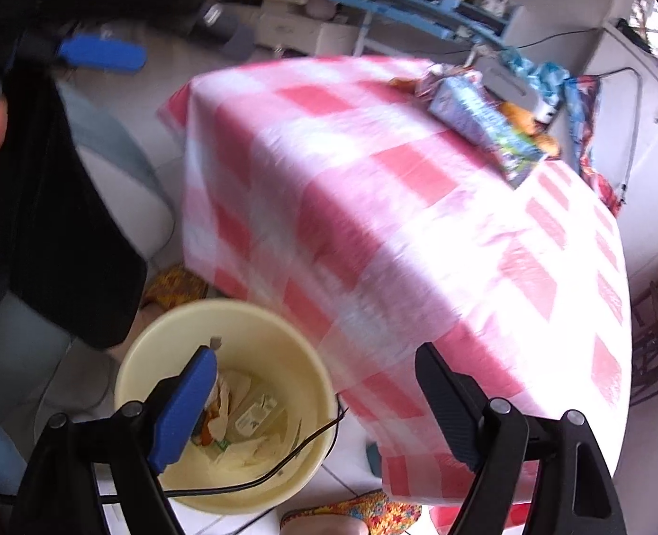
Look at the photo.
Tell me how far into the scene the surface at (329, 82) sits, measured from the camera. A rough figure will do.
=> Somewhere near 11 inches.
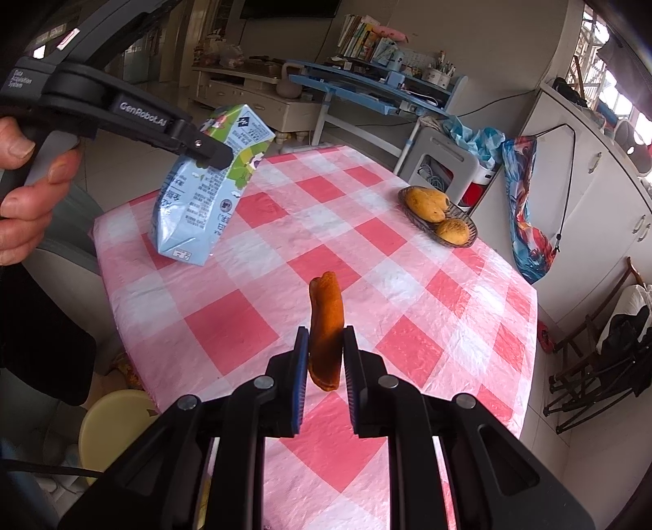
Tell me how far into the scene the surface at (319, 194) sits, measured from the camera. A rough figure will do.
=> Somewhere near 13 inches.
